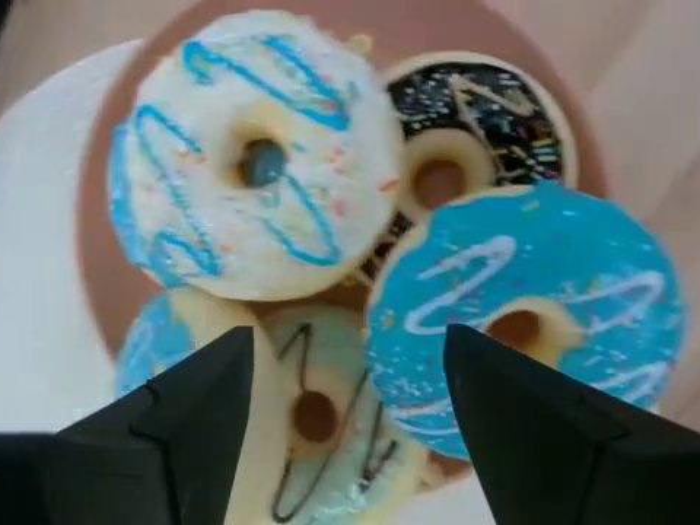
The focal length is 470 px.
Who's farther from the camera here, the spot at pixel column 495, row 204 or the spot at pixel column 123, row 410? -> the spot at pixel column 495, row 204
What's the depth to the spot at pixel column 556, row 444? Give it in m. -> That's 0.07 meters.
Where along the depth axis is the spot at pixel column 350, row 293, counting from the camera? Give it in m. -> Close to 0.16 meters.
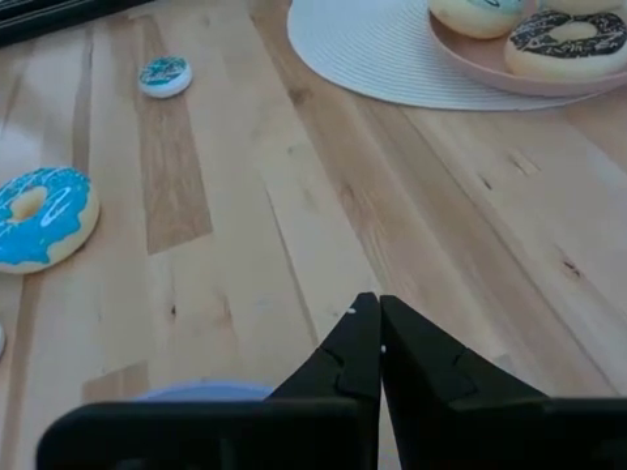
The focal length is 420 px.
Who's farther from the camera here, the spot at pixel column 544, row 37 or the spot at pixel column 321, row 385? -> the spot at pixel column 544, row 37
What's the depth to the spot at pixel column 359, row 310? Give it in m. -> That's 0.10 meters.
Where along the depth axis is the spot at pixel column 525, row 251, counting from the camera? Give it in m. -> Close to 0.24 meters.
